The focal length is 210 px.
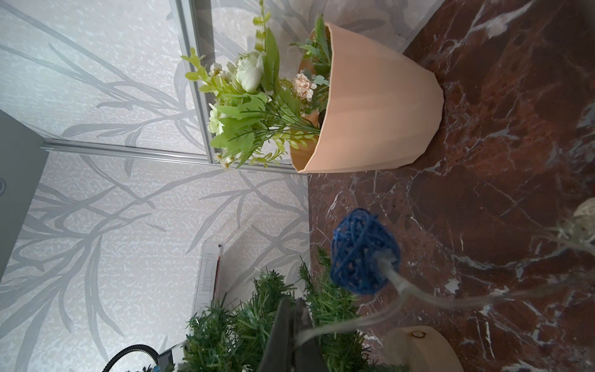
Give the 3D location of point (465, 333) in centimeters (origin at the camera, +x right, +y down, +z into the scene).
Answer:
(20.9, 16.3, 25.0)

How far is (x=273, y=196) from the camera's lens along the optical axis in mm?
881

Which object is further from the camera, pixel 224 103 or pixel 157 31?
pixel 157 31

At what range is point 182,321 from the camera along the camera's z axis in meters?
0.685

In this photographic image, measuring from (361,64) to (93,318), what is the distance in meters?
0.932

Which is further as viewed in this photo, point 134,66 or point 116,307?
point 116,307

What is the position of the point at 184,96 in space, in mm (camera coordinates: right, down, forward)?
(-276, -221, 545)

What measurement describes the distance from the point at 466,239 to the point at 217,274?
0.666 m

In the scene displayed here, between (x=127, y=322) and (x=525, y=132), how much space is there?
972 mm

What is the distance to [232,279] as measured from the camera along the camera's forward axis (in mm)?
757

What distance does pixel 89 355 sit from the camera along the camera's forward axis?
0.608 m

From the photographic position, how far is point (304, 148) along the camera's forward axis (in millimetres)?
389

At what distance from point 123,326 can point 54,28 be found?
2.384 feet

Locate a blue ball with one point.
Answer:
(363, 254)

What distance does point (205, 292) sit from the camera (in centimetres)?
72.3

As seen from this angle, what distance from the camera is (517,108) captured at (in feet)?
0.710

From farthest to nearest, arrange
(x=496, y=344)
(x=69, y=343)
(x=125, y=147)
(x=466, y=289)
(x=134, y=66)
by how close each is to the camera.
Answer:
(x=125, y=147) > (x=69, y=343) > (x=134, y=66) > (x=466, y=289) > (x=496, y=344)

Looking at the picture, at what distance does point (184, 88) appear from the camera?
1.712ft
